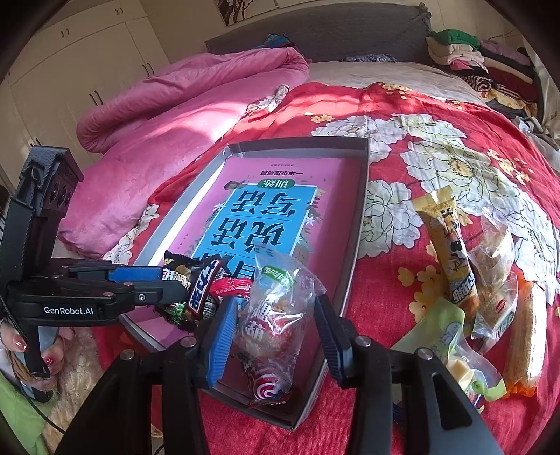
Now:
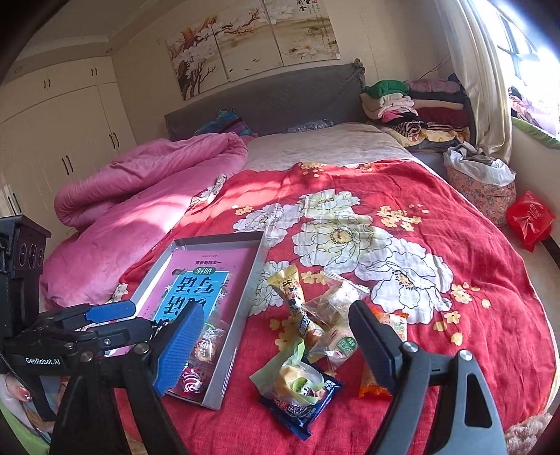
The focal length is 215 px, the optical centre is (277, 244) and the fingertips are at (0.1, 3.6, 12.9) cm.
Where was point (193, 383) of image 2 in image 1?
[271, 384]
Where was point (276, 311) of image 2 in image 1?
[406, 255]
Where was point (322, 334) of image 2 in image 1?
[479, 302]
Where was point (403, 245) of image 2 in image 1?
[528, 201]
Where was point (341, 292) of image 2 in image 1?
[506, 243]
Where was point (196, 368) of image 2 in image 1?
[277, 354]
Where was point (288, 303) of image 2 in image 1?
[446, 247]
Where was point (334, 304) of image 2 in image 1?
[502, 259]
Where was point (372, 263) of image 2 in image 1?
[508, 211]
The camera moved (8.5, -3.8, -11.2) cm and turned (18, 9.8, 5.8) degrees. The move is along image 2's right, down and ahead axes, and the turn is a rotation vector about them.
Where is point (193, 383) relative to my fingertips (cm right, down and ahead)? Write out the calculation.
Match in image 1: (271, 384)
Lens distortion: too large to triangulate
Depth ≈ 19.1 cm
Right of the camera ≈ -9.5 cm
Down from the camera ≈ 15.6 cm
Offset = (right, down, depth) − fingertips = (-9.5, 15.6, 19.1) − (0.1, 3.6, 12.9) = (-9.6, 12.0, 6.2) cm
Is that point where the fingertips would close? no
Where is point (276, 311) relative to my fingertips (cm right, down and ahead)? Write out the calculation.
Match in image 1: (406, 255)
Lens distortion: too large to triangulate
Depth ≈ 27.6 cm
Right of the camera ≈ -0.1 cm
Down from the camera ≈ 8.9 cm
Offset = (right, down, depth) − fingertips = (-0.1, 8.9, 27.6) − (0.1, 3.6, 12.9) = (-0.2, 5.3, 14.7) cm
Is that point where the fingertips would close? no
